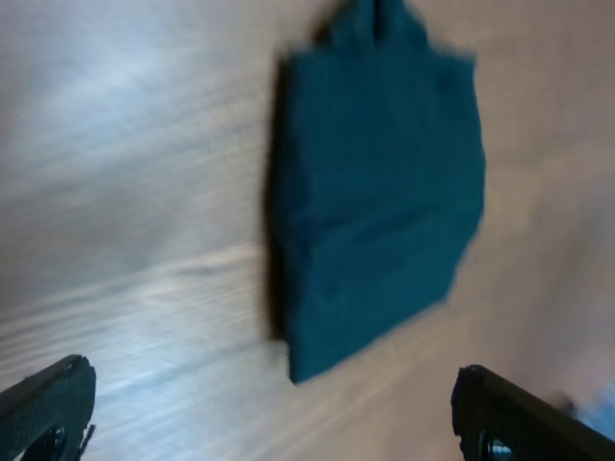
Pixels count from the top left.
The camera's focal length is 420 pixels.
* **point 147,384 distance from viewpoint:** 26.2 centimetres.
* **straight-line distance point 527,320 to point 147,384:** 44.6 centimetres.
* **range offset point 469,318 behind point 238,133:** 19.1 centimetres.
